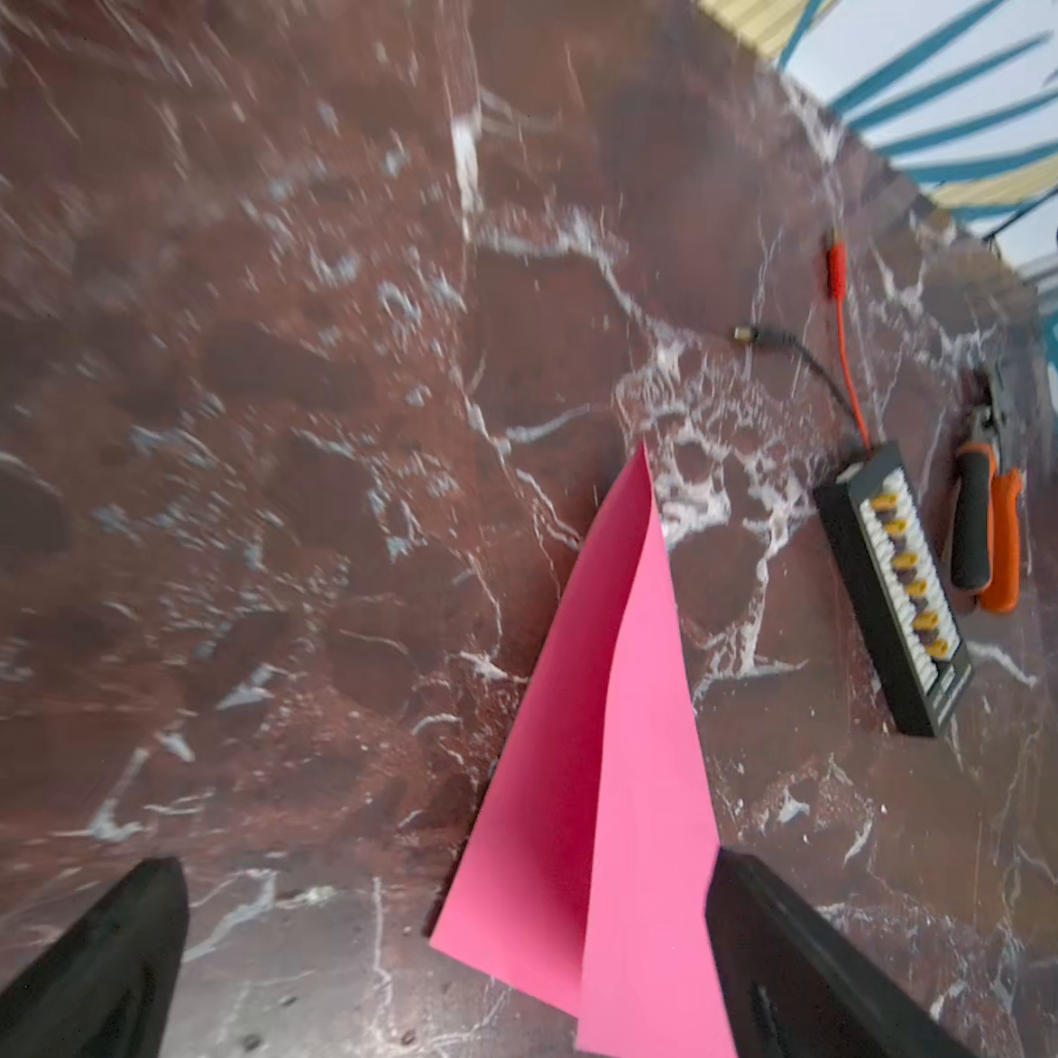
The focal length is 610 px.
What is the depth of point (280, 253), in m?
0.190
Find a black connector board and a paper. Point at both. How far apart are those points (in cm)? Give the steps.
Black connector board: at (871, 520), depth ≈ 32.3 cm
Paper: at (534, 899), depth ≈ 20.4 cm
Offset in the image plane ≈ 23.2 cm
Depth offset = 32.3 − 20.4 = 11.9 cm
Straight-line distance = √(offset in the image plane² + depth offset²) = √(23.2² + 11.9²) = 26.1 cm
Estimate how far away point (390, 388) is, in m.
0.204
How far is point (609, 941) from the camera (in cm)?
21.0
